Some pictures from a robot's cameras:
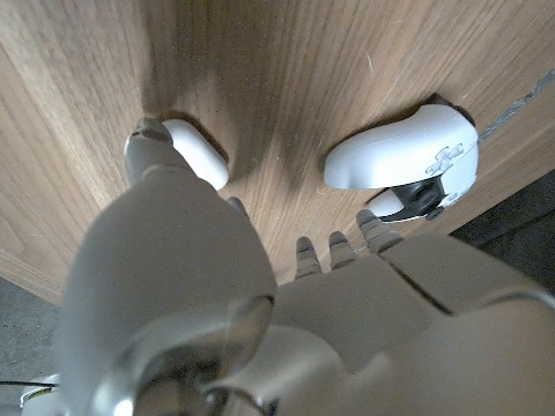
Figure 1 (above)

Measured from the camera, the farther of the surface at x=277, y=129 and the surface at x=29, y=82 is the surface at x=277, y=129.
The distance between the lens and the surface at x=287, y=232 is 33cm.
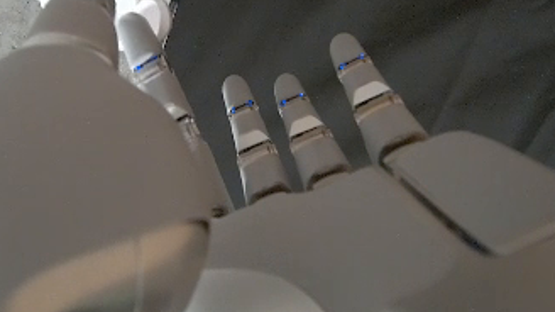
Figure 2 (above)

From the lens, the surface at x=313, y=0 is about 59cm away.
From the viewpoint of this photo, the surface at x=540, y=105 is 42cm away.
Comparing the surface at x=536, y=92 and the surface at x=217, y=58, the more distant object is the surface at x=217, y=58.
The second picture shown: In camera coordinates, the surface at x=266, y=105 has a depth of 67cm.
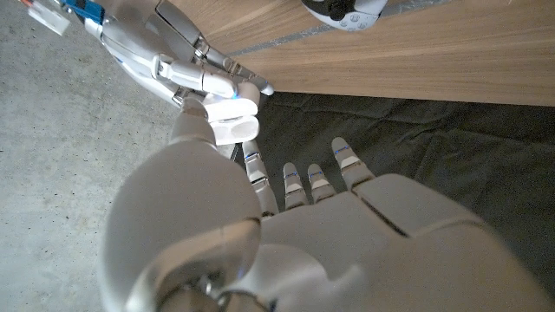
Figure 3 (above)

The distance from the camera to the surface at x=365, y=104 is 53cm.
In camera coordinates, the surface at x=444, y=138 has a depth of 41cm.
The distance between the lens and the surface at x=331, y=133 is 60cm.
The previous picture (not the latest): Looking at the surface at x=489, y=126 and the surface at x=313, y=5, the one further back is the surface at x=313, y=5.
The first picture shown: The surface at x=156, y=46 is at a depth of 12cm.
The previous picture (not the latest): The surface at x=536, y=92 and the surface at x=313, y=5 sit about 31cm from each other.
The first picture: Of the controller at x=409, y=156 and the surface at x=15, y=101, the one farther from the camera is the controller at x=409, y=156.
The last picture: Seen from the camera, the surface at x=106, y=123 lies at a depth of 66cm.
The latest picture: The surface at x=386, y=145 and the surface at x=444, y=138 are 11cm apart.
